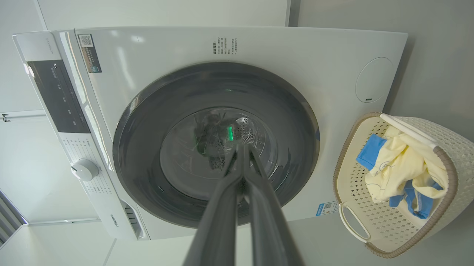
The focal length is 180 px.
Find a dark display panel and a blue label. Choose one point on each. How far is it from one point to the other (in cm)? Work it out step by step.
Dark display panel: pixel (60, 95), depth ~ 31.9 cm
Blue label: pixel (327, 208), depth ~ 57.8 cm
Offset across the image ~ 68.4 cm
Depth offset = 57.8 - 31.9 = 25.9 cm
Straight-line distance = sqrt(offset across the image**2 + depth offset**2) = sqrt(68.4**2 + 25.9**2) = 73.1 cm
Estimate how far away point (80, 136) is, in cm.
35.8
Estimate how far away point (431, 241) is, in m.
0.362
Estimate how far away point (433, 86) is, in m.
0.346
